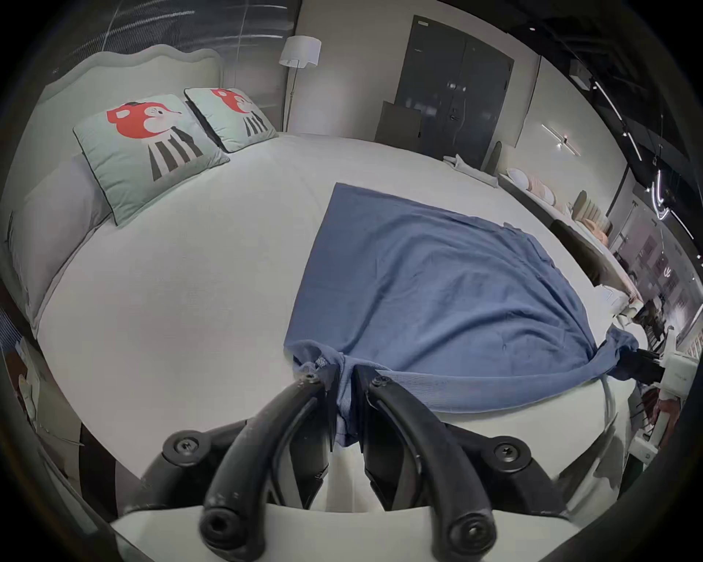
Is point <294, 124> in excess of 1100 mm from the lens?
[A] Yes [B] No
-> A
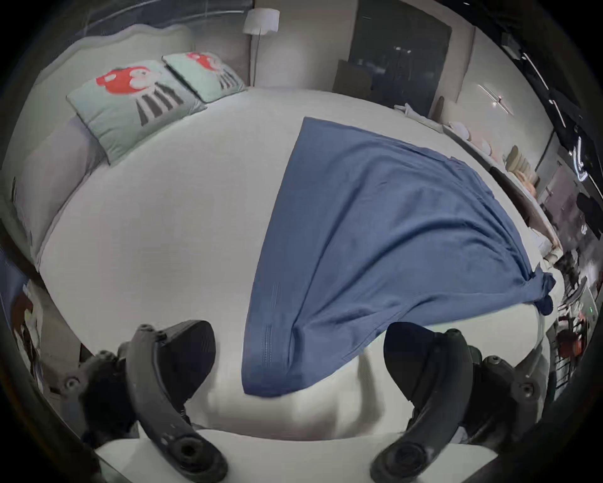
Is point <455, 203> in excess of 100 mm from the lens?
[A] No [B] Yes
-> B
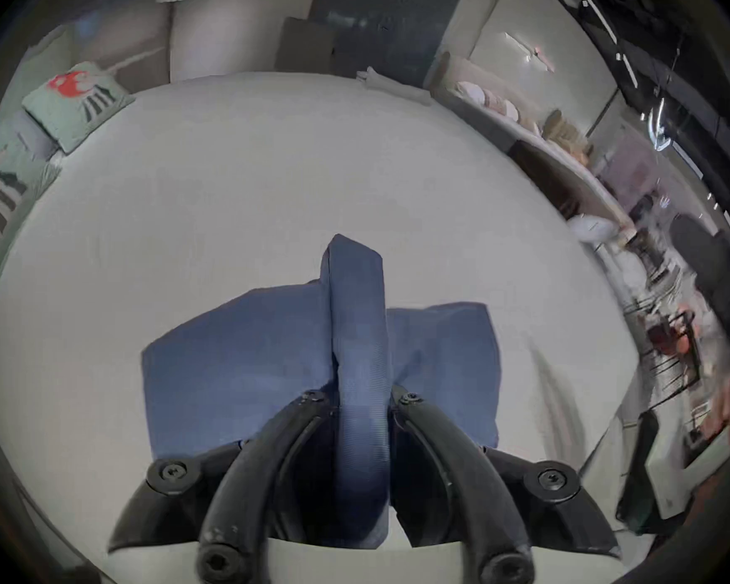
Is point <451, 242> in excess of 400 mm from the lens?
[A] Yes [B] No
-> B
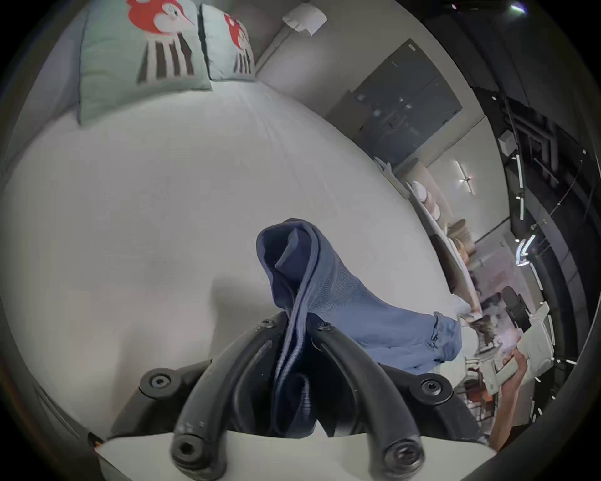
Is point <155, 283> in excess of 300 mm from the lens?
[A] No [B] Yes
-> A
